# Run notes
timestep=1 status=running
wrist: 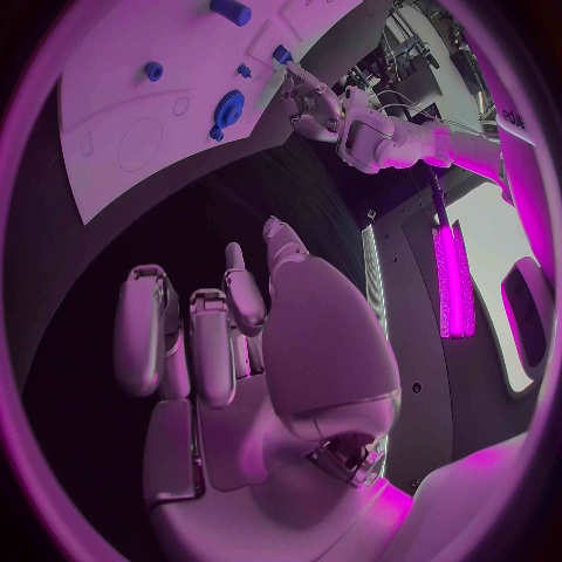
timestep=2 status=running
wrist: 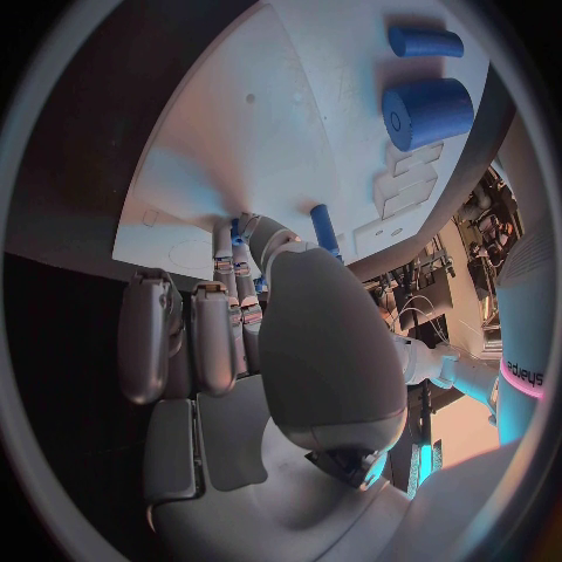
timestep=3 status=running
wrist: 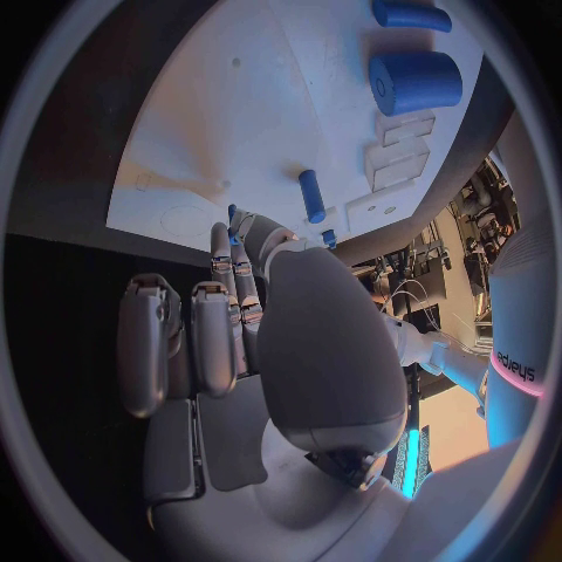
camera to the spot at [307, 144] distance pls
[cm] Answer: I'd say 11.2 centimeters.
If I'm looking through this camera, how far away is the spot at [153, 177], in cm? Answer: Around 10.4 centimeters.
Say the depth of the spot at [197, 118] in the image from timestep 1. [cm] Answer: About 17.0 centimeters from the camera.
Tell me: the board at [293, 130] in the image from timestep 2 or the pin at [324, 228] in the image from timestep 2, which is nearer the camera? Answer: The board is in front.
